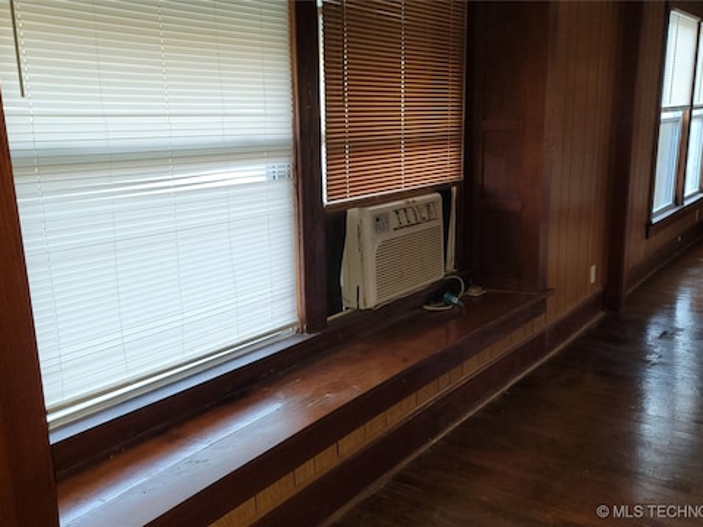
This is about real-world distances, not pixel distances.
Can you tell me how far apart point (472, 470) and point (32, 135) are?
1855 millimetres

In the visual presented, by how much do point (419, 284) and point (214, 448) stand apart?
4.52 feet

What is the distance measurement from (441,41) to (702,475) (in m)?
2.06

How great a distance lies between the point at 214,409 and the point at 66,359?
55cm

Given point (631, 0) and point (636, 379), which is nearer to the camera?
point (636, 379)

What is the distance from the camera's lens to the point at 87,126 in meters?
1.75

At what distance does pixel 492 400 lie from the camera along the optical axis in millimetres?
3180

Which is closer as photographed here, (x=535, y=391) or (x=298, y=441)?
(x=298, y=441)

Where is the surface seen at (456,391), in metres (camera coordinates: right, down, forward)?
(0.44, 0.54, 2.94)

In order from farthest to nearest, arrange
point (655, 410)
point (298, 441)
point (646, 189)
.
point (646, 189) → point (655, 410) → point (298, 441)

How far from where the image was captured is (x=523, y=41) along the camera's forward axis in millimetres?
3297

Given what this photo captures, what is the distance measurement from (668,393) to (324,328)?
168cm

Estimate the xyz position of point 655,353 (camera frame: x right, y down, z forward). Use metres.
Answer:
(1.62, 0.48, 3.72)

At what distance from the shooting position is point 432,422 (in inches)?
111

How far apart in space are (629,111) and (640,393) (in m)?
1.87

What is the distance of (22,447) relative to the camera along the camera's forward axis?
4.37 feet

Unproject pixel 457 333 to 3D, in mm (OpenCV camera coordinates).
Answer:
(449, 294, 2948)

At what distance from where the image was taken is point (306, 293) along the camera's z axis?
8.40ft

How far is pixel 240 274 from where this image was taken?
229 cm

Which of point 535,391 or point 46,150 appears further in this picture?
point 535,391

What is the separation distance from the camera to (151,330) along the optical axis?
2.02 meters

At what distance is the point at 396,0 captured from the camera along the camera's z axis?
110 inches

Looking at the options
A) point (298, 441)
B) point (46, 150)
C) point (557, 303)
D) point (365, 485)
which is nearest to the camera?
point (46, 150)
